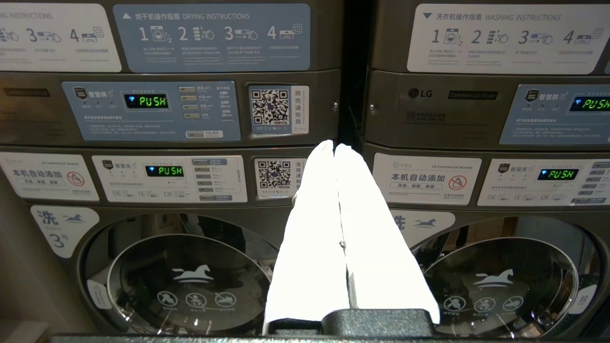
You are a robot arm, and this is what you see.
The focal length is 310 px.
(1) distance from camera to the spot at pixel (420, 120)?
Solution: Roughly 53 centimeters from the viewpoint.
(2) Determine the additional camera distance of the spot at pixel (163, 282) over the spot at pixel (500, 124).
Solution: That's about 27 centimeters.
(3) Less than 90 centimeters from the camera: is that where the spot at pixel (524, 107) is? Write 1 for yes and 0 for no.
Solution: 1
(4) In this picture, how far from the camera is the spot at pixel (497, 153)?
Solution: The camera is 55 centimeters from the spot at pixel (497, 153).
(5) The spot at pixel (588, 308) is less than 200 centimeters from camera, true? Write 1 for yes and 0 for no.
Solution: 1
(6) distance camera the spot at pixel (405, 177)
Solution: Close to 59 centimeters.
